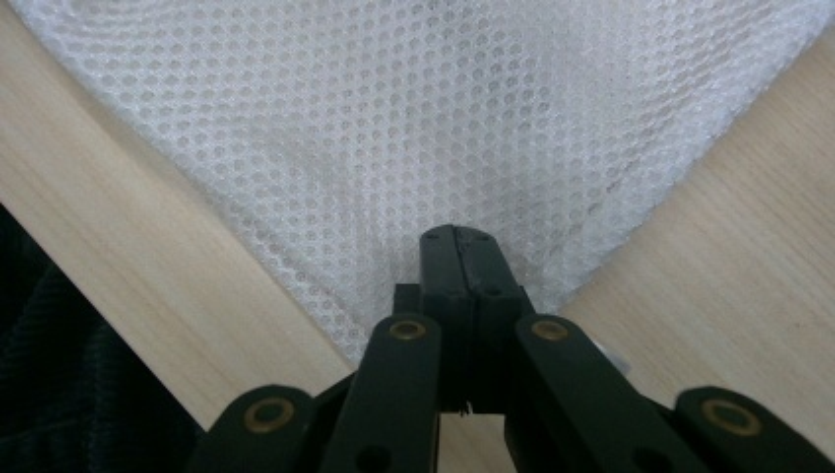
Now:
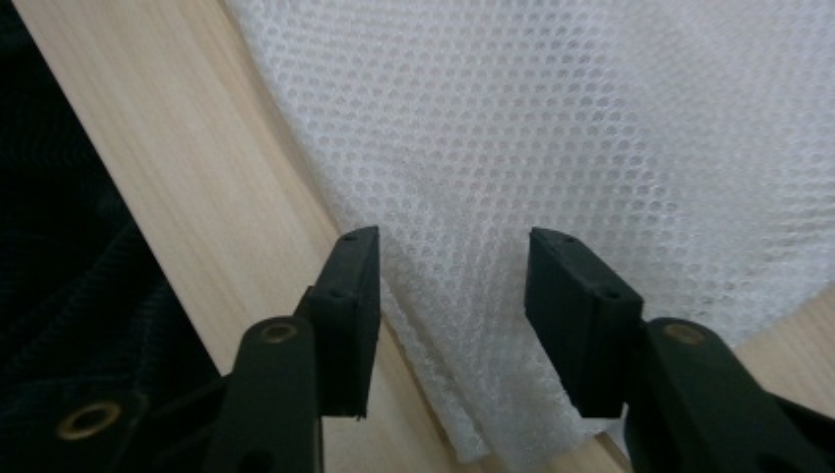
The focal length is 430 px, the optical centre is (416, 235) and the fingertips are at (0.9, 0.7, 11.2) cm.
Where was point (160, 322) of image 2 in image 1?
[109, 354]
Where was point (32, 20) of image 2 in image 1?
out of view
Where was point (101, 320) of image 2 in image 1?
[46, 365]
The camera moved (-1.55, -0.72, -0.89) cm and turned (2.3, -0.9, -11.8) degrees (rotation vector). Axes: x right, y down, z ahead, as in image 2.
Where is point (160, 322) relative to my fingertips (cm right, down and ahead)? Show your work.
Same point in image 1: (109, 354)
Lens distortion: small
Corrected for the turn = (109, 354) rotated by (-2.3, 0.9, 11.8) degrees = (97, 306)
Shift in x = 97 − 160 = -63 px
Pixels from centre = 97 − 416 = -319 px
Depth = (focal length × move right − pixels from centre × move ahead) / shift = (430 × (-1.55) − (-319) × (-0.89)) / (-63) = (-666.5 − 283.91) / (-63) = -950.41 / (-63) = 15.1 cm
Right of the camera = (x − centre x) × depth / focal length = (160 − 416) × 15.1 / 430 = -9.0 cm
Down from the camera = (y − centre y) × depth / focal length = (322 − 235) × 15.1 / 430 = 3.1 cm
From the fingertips = (right, down, depth) − fingertips = (-9.0, 3.1, 15.1) − (0.9, 0.7, 11.2) = (-9.9, 2.4, 3.9) cm
Between the fingers? no
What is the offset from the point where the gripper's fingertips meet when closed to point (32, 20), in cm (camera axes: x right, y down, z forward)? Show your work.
Same point in image 1: out of view, so can't triangulate
Estimated depth ≈ 13.6 cm
Right of the camera = (x − centre x) × depth / focal length = (32 − 416) × 13.6 / 430 = -12.1 cm
Down from the camera = (y − centre y) × depth / focal length = (20 − 235) × 13.6 / 430 = -6.8 cm
From the fingertips = (right, down, depth) − fingertips = (-12.1, -6.8, 13.6) − (0.9, 0.7, 11.2) = (-13.0, -7.5, 2.4) cm
Between the fingers? no
